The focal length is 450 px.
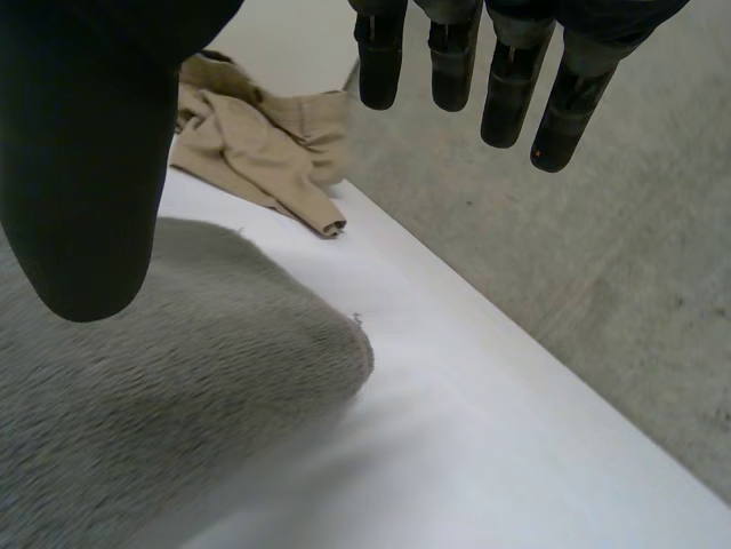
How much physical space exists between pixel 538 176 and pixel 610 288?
0.185m

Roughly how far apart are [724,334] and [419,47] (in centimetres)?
62.4

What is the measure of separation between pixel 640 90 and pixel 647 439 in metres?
0.435

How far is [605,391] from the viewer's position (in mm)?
585

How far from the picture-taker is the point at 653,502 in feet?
1.340

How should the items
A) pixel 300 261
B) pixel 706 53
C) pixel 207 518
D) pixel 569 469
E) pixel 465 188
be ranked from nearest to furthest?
pixel 207 518, pixel 569 469, pixel 300 261, pixel 706 53, pixel 465 188

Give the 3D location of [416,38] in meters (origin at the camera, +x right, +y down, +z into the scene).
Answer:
(0.097, -0.410, 0.790)

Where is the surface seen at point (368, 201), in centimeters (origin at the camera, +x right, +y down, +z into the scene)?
(1.2, -12.5, 81.8)

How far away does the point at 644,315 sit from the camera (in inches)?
22.03

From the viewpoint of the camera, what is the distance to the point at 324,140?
2.178 feet

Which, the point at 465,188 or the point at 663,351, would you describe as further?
the point at 465,188

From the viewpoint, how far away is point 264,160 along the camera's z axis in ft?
1.920

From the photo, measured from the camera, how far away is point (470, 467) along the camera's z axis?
1.013 ft

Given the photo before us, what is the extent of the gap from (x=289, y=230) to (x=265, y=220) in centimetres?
2.9

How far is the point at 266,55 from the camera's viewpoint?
781mm

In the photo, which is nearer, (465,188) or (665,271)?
(665,271)

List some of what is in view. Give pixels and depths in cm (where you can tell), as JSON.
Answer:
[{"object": "beige garment", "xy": [268, 137], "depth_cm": 61.7}, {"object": "grey towel", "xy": [149, 402]}]

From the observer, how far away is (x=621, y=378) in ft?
1.880
